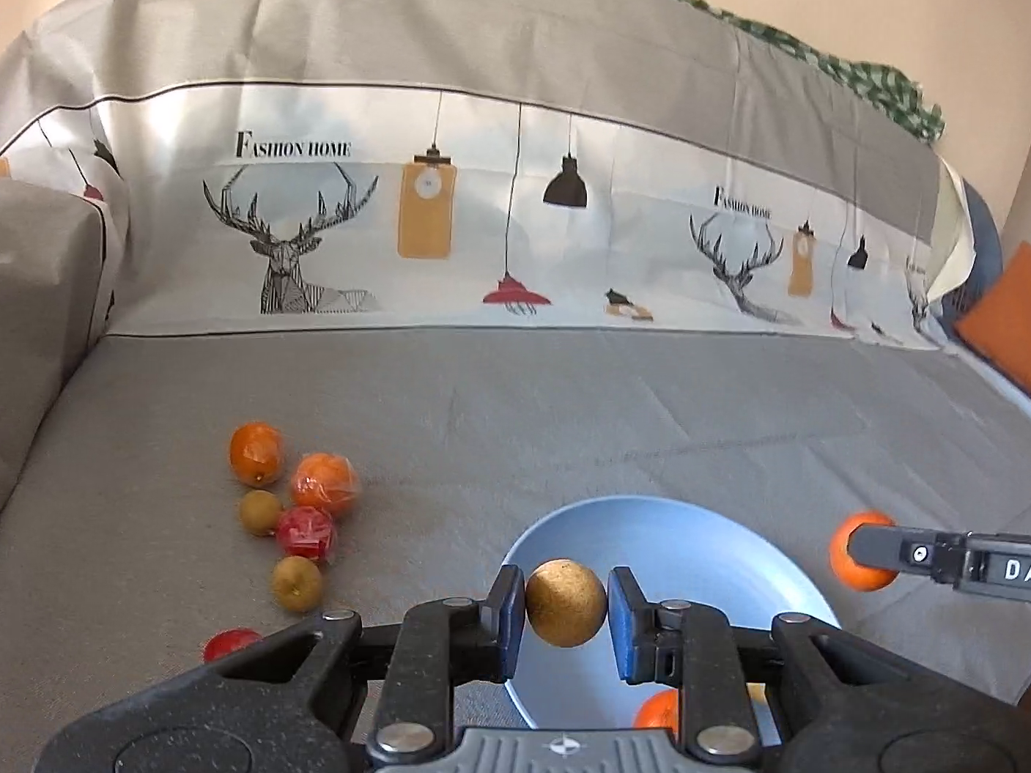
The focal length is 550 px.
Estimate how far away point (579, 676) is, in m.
0.247
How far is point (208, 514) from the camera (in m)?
0.262
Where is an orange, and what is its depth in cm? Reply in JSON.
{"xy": [256, 446], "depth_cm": 27.8}
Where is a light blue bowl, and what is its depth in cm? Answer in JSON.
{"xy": [679, 549], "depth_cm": 32.7}
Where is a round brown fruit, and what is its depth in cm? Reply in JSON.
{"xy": [566, 595], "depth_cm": 13.9}
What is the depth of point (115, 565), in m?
0.209
